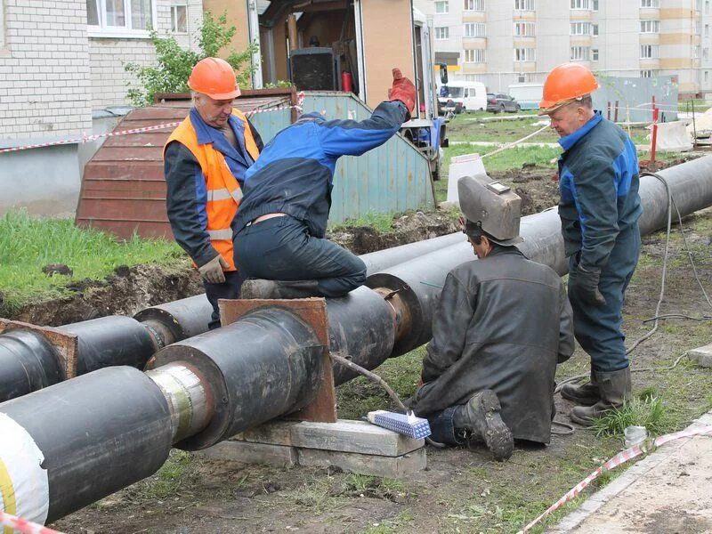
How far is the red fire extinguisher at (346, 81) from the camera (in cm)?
1426.2
